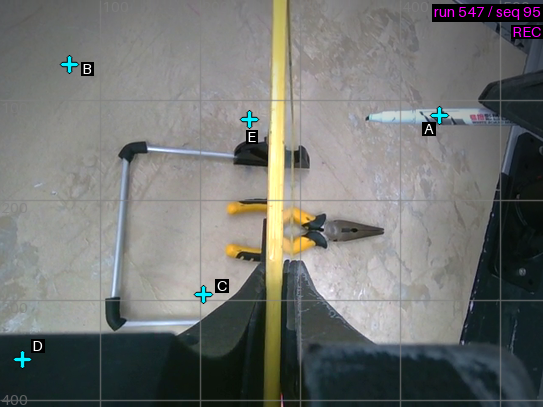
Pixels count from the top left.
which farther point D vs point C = point C
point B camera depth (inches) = 13.3
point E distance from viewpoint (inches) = 14.5
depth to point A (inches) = 8.5
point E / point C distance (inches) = 6.8
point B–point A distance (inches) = 12.4
